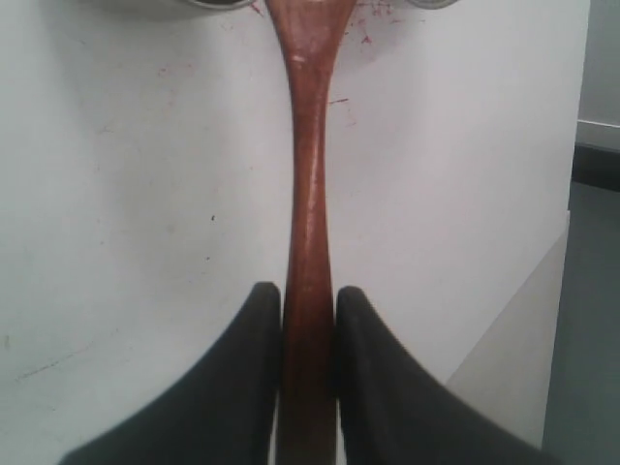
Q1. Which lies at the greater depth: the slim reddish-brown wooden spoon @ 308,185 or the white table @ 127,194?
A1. The white table.

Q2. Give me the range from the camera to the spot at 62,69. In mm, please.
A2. About 203 mm.

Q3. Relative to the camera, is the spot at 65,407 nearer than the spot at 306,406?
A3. No.

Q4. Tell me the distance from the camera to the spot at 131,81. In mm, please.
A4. About 224 mm.

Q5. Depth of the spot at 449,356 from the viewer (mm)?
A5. About 555 mm.

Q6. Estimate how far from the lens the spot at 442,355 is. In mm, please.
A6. About 539 mm.

